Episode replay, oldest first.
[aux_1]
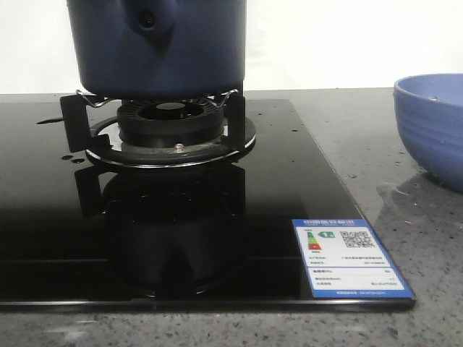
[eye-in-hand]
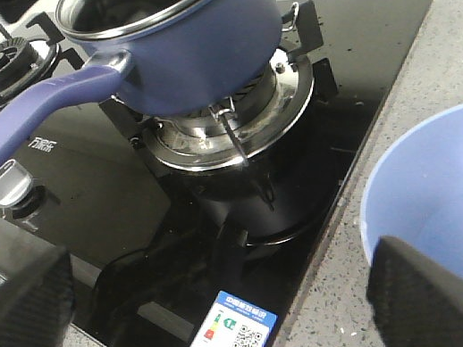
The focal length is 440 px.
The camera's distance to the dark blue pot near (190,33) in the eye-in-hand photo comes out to 28 cm.
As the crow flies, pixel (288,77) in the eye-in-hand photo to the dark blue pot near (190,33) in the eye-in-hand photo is 14 cm.
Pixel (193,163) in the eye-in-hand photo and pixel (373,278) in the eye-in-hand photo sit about 29 cm from each other.
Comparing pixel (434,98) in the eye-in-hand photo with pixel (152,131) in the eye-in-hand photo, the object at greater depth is pixel (152,131) in the eye-in-hand photo.
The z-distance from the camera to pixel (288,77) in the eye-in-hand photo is 40 cm.
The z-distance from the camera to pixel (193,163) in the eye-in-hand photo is 39 cm.
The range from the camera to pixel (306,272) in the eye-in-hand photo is 29 cm.
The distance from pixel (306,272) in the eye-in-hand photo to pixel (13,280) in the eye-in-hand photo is 23 cm.
